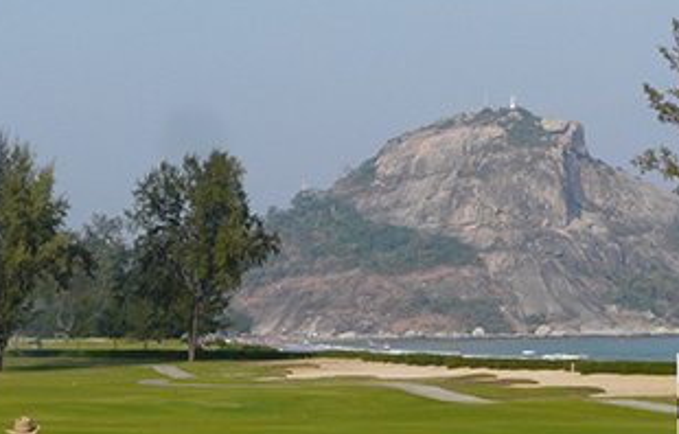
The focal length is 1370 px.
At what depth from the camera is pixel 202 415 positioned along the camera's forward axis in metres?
60.8

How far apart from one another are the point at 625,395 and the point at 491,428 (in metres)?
27.1

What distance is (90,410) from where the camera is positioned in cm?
6371

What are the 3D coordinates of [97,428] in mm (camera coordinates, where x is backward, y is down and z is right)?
(-51036, 7892, -9024)

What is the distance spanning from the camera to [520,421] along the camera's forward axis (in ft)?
181

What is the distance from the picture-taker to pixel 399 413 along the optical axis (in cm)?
6284

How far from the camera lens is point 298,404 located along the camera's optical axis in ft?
234

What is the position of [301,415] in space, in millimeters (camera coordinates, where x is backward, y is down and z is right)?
(-62674, 9124, -1762)

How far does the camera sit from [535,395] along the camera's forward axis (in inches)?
3022

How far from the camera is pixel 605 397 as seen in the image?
240ft

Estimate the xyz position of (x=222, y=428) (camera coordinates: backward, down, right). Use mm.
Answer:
(-51323, 7956, -4407)

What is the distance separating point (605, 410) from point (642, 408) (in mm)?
2901

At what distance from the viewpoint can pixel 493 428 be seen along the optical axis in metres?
50.3

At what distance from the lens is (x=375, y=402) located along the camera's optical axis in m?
72.5
